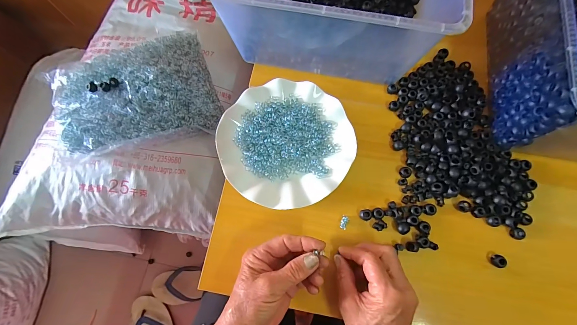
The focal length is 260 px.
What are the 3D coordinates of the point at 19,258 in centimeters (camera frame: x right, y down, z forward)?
(-73.5, 26.2, 72.1)

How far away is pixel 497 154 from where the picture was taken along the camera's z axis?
0.36 metres

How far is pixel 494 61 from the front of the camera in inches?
15.60

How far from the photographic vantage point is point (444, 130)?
37.8 cm

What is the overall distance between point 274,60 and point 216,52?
205 millimetres

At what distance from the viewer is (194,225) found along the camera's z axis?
1.644 feet

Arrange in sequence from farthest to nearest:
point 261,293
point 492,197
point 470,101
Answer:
point 470,101, point 492,197, point 261,293

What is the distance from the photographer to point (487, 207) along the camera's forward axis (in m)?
0.35

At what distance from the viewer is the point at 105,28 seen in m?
0.56

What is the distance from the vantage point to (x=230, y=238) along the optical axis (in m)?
0.36

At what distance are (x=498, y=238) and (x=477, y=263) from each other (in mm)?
41

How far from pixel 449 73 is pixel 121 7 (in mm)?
661

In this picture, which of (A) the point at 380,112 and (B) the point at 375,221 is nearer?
(B) the point at 375,221

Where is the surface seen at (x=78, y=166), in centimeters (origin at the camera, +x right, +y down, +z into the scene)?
(-34.9, 0.6, 43.8)

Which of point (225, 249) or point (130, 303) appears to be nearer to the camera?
point (225, 249)

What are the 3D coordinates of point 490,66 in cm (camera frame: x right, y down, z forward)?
(30.9, -14.7, 40.4)

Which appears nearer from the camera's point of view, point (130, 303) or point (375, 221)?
point (375, 221)

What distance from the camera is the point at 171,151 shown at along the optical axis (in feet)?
1.50

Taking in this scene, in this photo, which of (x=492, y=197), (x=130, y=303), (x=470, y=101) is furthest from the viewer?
(x=130, y=303)

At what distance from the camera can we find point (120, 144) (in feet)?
1.40

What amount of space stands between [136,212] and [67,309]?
0.61 meters

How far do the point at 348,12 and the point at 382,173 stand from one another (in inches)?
8.28

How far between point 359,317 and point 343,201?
139 mm
